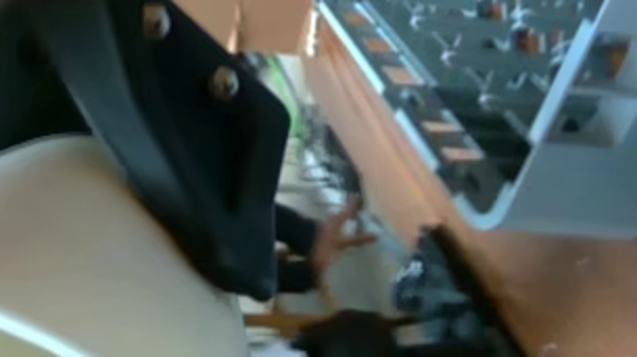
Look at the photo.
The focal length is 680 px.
1. Can you tell how far point (x=379, y=103) is from the camera? (Unit: centimeters) Round it.
about 72 cm
2. What's the depth of point (x=349, y=151) in this frame? (Unit: centimeters) Round it.
about 79 cm
3. Range to point (x=253, y=138)? (Unit: centimeters) Round it.
about 14 cm
